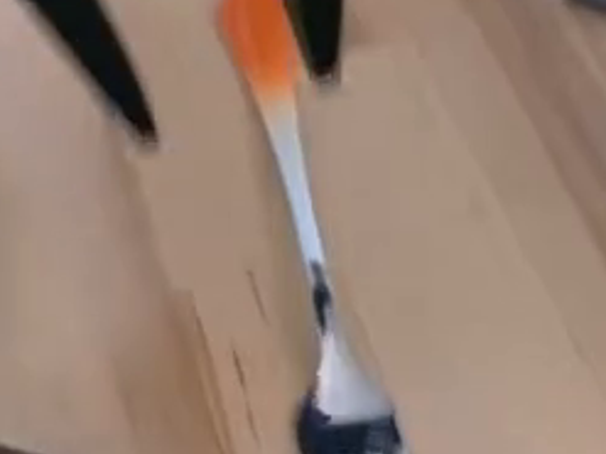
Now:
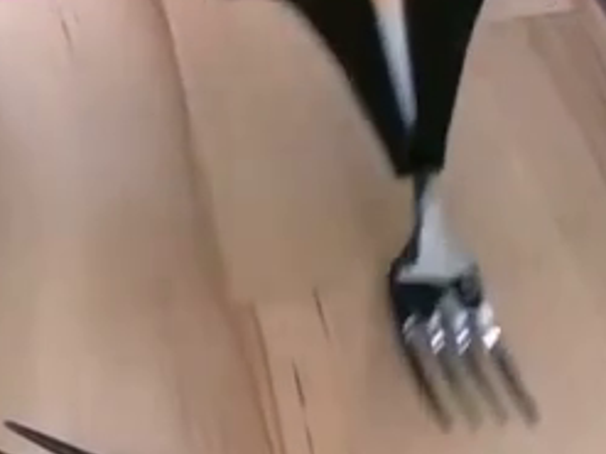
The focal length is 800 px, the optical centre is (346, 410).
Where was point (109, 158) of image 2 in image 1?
[42, 161]
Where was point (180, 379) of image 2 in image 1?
[125, 374]
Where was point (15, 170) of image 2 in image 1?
out of view
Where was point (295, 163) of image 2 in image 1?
[226, 147]
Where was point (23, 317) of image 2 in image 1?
out of view
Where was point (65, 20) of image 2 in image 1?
out of view
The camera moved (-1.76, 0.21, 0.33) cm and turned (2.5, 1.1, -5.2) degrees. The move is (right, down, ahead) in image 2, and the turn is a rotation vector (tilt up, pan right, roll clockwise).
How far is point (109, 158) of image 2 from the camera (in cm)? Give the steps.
Same point in image 1: (42, 161)
Lens distortion: small
With the camera's turn undone = (42, 161) rotated by (-2.5, -1.1, 5.2) degrees = (51, 170)
Parallax in x = 51 - 109 = -58 px
Pixels from centre = 51 - 346 = -295 px
Depth = (focal length * move right - pixels from centre * move ahead) / parallax = (800 * (-1.76) - (-295) * 0.33) / (-58) = (-1408 - (-97.35)) / (-58) = -1310.65 / (-58) = 22.6 cm
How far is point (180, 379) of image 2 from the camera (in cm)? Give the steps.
Same point in image 1: (125, 374)
Lens distortion: small
With the camera's turn undone = (125, 374) rotated by (-2.5, -1.1, 5.2) degrees = (111, 388)
Parallax in x = 111 - 180 = -69 px
Pixels from centre = 111 - 346 = -235 px
Depth = (focal length * move right - pixels from centre * move ahead) / parallax = (800 * (-1.76) - (-235) * 0.33) / (-69) = (-1408 - (-77.55)) / (-69) = -1330.45 / (-69) = 19.3 cm
